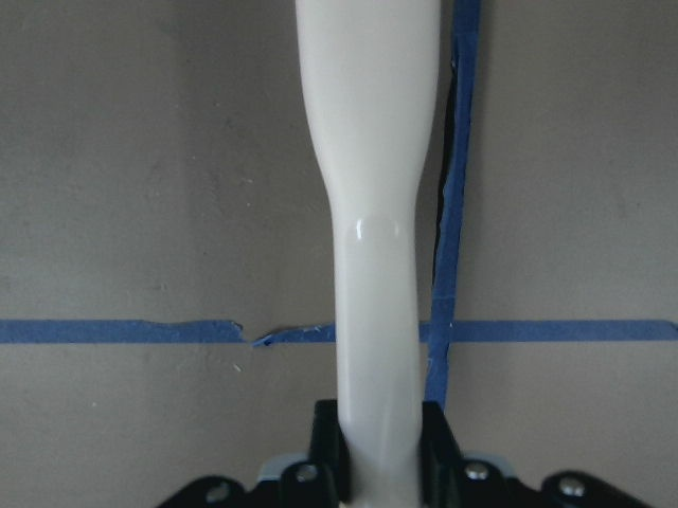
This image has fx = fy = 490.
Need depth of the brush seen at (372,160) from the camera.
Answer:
5.5in.
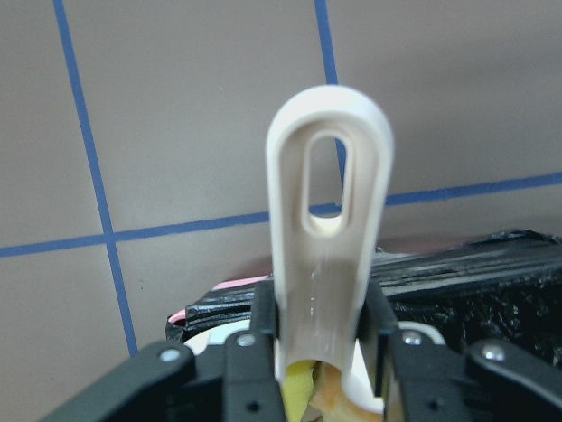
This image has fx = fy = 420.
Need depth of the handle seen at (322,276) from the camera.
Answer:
5.6in.
